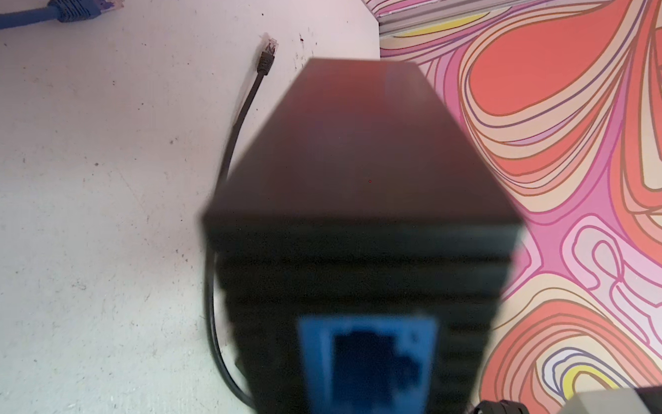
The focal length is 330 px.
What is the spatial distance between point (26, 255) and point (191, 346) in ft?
0.42

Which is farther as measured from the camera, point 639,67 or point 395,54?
point 395,54

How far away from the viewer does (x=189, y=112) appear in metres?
0.28

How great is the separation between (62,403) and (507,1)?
80.1cm

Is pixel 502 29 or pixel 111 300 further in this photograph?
pixel 502 29

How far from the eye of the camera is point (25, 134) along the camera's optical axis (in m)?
0.19

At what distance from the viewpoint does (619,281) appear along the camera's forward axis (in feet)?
1.80

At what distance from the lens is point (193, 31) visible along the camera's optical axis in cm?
27.6

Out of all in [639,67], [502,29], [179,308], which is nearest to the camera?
[179,308]

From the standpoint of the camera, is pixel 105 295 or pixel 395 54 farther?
pixel 395 54

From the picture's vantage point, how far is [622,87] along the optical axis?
0.53 metres

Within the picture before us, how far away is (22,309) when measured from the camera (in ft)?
0.63

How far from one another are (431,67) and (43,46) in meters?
0.66

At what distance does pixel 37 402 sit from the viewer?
7.93 inches

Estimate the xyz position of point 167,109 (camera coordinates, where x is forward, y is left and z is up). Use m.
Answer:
(0.259, 0.123, 0.070)

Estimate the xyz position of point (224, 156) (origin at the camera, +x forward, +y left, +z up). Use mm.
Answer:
(307, 94, 44)

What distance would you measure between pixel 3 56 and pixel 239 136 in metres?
0.17

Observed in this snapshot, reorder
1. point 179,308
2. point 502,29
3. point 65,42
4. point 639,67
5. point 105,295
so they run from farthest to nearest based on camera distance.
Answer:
point 502,29 → point 639,67 → point 179,308 → point 105,295 → point 65,42

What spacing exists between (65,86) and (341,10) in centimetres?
43.4

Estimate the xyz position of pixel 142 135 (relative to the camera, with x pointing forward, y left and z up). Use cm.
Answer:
(24.2, 13.1, 4.8)

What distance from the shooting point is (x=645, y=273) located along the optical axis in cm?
53.1

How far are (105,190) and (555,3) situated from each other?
2.499 ft

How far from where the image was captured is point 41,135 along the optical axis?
19.4 cm
